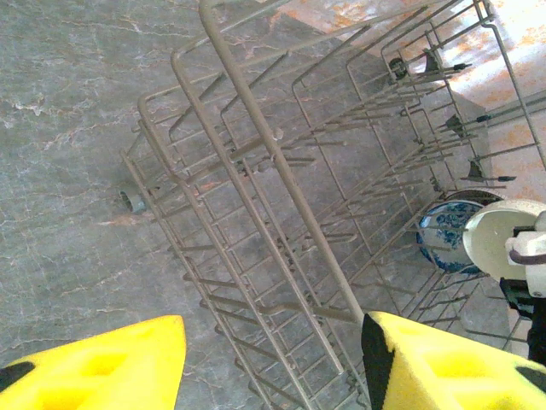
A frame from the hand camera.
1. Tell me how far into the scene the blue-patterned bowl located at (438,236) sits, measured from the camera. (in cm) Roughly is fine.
52 centimetres
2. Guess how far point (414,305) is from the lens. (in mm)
521 millimetres
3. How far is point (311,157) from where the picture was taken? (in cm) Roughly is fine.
46 centimetres
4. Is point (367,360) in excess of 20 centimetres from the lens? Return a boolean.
false
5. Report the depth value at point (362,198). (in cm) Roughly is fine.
50 centimetres
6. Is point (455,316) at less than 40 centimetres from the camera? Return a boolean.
false
